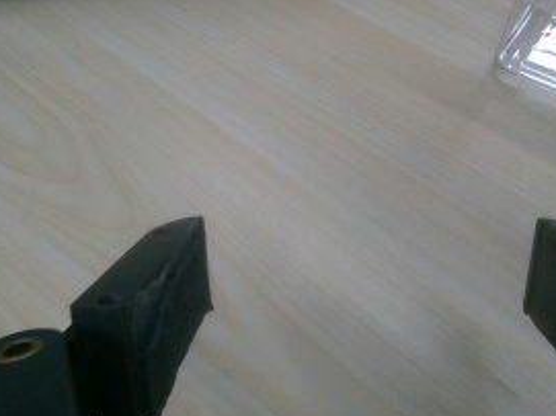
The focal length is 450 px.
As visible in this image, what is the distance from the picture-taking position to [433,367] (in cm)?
11.7

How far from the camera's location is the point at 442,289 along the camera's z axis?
0.416 ft

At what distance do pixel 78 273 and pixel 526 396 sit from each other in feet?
0.443

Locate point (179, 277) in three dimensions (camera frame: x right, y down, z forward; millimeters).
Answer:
(-17, 12, 80)

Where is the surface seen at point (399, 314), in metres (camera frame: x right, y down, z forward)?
(0.035, 0.031, 0.125)

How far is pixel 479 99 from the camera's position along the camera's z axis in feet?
0.522

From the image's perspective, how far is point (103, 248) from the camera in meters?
0.149

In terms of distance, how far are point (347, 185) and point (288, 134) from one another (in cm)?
3.1

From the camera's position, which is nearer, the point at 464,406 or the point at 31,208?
the point at 464,406

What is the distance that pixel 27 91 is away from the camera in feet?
0.622

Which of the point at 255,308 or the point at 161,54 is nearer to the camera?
the point at 255,308

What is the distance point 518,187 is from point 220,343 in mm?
106

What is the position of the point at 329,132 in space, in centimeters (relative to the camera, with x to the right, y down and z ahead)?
(1.9, -2.7, 16.0)

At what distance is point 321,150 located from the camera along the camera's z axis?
0.157m

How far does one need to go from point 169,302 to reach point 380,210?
85 millimetres

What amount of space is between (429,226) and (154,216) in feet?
0.294

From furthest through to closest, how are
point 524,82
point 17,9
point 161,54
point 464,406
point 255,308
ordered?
point 17,9 → point 161,54 → point 524,82 → point 255,308 → point 464,406

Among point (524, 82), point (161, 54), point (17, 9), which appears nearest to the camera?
point (524, 82)

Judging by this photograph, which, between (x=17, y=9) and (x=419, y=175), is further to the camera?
(x=17, y=9)

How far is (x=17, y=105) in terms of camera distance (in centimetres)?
18.6

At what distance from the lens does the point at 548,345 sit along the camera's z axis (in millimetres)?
115

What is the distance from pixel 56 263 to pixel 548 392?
0.491 feet

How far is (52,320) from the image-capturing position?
140 mm
